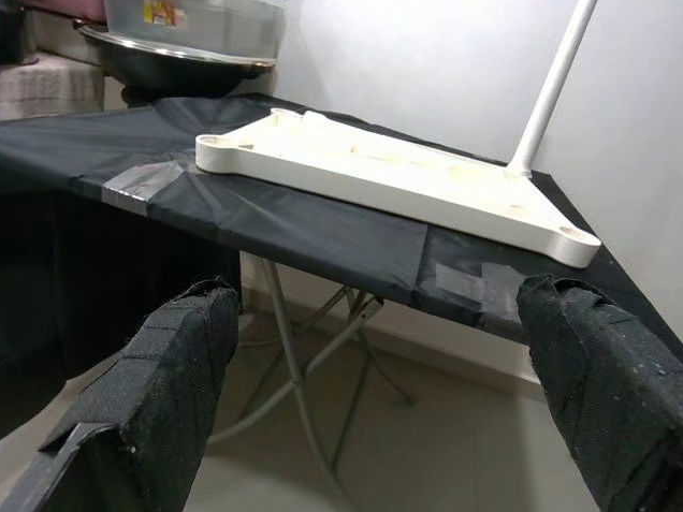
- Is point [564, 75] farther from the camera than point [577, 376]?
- yep
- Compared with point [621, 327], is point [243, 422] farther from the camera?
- yep
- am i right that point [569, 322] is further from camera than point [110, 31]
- nope
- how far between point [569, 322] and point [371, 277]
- 35.8 centimetres
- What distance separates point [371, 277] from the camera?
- 44.0 centimetres
